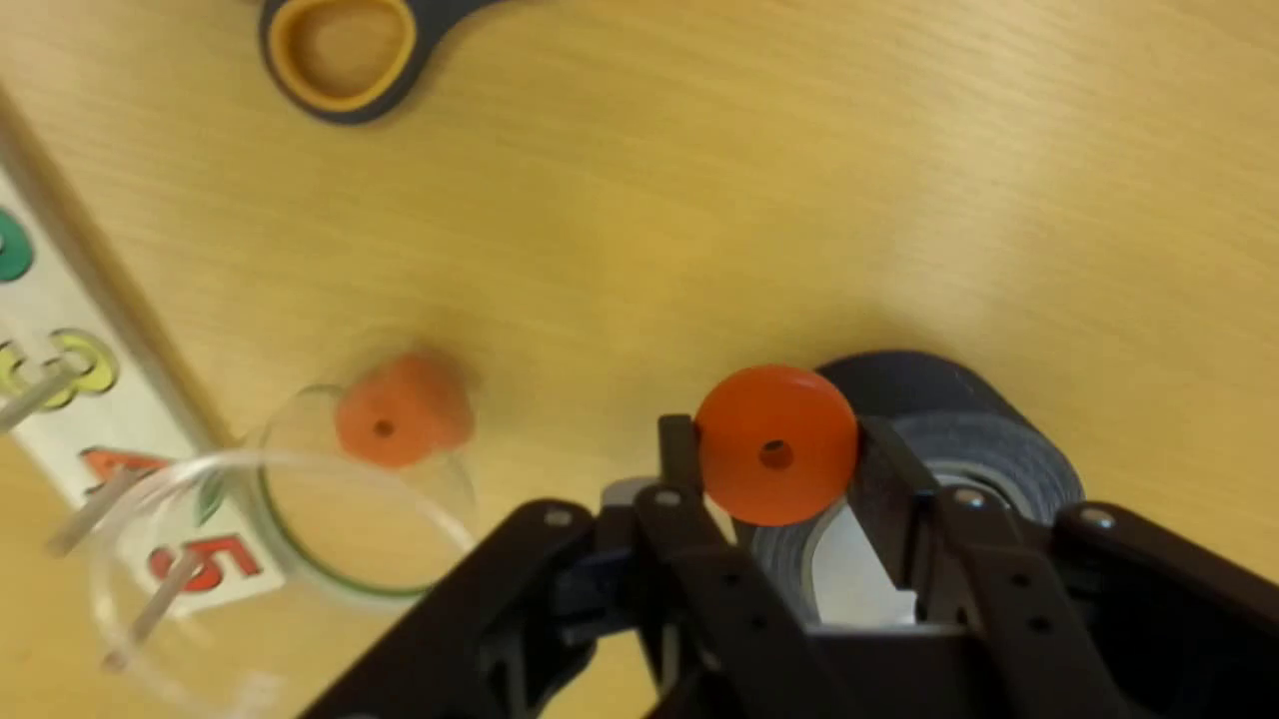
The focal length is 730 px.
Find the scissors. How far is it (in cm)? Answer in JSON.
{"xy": [357, 106], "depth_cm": 21.6}
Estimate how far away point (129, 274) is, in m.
0.24
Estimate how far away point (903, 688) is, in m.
0.09
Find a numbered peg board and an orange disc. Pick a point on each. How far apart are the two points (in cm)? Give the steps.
Numbered peg board: at (117, 422), depth ≈ 25.7 cm
Orange disc: at (774, 412), depth ≈ 15.6 cm
Gap across the image ≈ 21.2 cm
Depth gap = 25.7 - 15.6 = 10.1 cm
Distance = √(gap across the image² + depth gap²) = √(21.2² + 10.1²) = 23.5 cm
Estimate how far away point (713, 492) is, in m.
0.16
